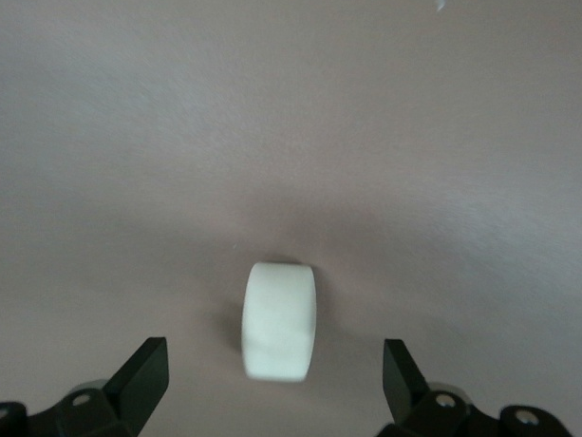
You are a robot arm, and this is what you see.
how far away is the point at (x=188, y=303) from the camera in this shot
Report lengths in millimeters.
roughly 218 millimeters
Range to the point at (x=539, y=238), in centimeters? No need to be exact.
roughly 21 centimeters
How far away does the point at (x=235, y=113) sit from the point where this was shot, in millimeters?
roughly 203 millimeters
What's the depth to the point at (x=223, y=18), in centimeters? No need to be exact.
roughly 20 centimeters
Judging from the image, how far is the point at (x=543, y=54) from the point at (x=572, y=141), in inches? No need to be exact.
roughly 2 inches
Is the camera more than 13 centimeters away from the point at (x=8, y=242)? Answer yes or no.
yes
